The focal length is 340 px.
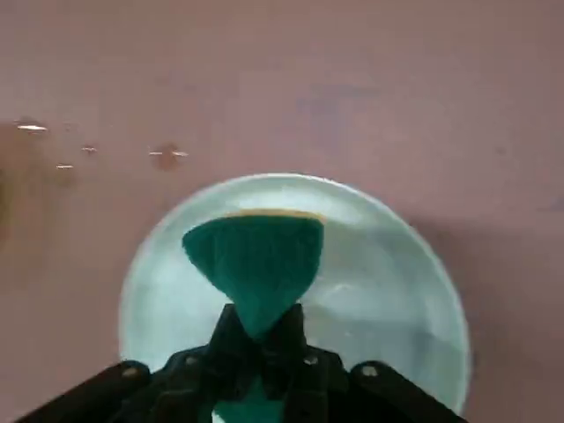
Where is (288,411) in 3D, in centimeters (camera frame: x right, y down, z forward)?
(0.1, 4.5, 7.8)

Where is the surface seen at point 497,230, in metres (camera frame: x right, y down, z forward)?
(0.105, 0.008, 0.167)

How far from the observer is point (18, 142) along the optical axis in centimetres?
22.0

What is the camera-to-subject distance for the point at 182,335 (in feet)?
0.655

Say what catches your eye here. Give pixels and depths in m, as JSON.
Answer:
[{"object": "plate", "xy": [392, 292], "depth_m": 0.175}, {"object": "sponge", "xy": [256, 254], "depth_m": 0.133}]

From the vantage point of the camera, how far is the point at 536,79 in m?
0.159

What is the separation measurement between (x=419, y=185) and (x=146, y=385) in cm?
14.6

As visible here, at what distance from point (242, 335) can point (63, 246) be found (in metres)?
0.164

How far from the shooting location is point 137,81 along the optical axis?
200 mm

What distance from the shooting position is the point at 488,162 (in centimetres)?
16.6

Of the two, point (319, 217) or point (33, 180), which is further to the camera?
point (33, 180)

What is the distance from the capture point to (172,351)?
201 mm

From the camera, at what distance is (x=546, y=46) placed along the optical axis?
15.7 cm

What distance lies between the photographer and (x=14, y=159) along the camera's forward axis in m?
0.221

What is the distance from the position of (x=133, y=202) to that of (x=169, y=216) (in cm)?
3.8

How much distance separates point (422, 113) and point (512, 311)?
109mm

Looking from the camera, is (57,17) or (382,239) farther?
(57,17)

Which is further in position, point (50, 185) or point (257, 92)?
point (50, 185)
